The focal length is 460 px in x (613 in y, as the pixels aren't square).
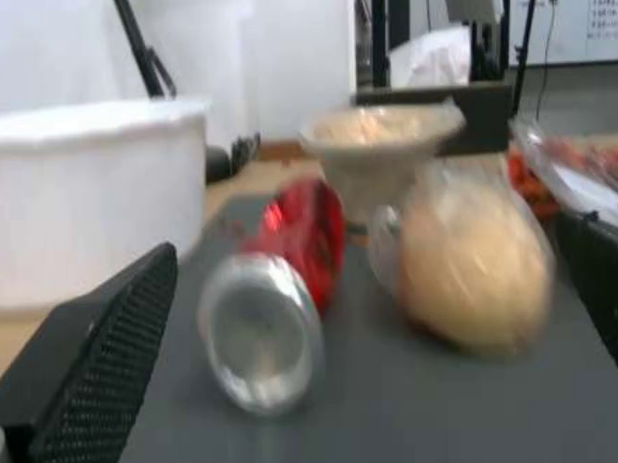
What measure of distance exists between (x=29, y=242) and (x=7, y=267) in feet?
0.07

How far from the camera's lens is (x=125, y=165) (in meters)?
0.35

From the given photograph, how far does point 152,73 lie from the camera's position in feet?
2.24

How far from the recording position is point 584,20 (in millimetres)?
2398

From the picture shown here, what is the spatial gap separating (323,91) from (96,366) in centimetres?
71.9

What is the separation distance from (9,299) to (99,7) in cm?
58.8

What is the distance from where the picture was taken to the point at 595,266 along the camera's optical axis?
9.9 cm

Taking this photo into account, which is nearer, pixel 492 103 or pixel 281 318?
pixel 281 318

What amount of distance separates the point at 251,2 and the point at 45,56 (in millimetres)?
393

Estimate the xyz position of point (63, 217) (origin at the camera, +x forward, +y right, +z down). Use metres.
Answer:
(0.343, -0.181, -0.008)

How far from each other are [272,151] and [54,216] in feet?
1.60

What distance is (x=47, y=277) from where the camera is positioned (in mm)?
353

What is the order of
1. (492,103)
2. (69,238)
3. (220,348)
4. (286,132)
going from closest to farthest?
1. (220,348)
2. (69,238)
3. (492,103)
4. (286,132)

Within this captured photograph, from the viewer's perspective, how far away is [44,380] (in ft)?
0.26

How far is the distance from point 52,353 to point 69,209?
0.29 meters

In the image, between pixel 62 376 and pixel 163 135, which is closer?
pixel 62 376

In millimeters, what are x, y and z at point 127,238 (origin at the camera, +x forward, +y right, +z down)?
(373, -145, 4)

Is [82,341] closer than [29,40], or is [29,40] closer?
[82,341]

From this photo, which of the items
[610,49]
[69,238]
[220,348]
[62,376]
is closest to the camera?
[62,376]

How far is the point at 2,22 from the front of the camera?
0.83 meters

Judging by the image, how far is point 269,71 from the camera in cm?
77.6

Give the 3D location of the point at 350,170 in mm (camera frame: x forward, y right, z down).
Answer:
(415, 38, -42)

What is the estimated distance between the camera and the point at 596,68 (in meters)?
2.58
